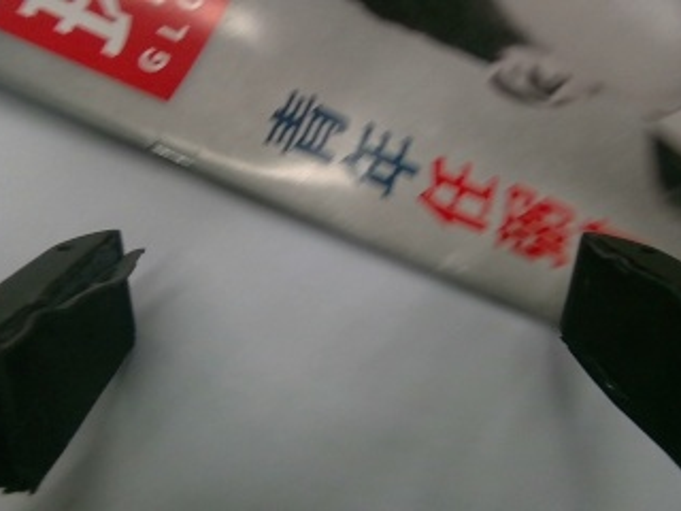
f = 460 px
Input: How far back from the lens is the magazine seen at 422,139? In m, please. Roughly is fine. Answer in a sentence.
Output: The distance between the lens and the magazine seen at 422,139 is 0.12 meters.
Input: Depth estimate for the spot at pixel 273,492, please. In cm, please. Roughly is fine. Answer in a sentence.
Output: The depth of the spot at pixel 273,492 is 9 centimeters.
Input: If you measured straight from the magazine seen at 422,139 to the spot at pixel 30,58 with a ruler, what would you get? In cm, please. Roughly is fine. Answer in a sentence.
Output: The spot at pixel 30,58 lies at a distance from the magazine seen at 422,139 of about 10 centimeters.
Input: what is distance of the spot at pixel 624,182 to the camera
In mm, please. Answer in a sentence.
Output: Measured from the camera, the spot at pixel 624,182 is 124 millimeters away.
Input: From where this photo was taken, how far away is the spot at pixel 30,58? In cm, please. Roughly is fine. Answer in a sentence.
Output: Measured from the camera, the spot at pixel 30,58 is 11 centimeters away.
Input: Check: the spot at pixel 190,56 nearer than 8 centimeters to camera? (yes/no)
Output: no
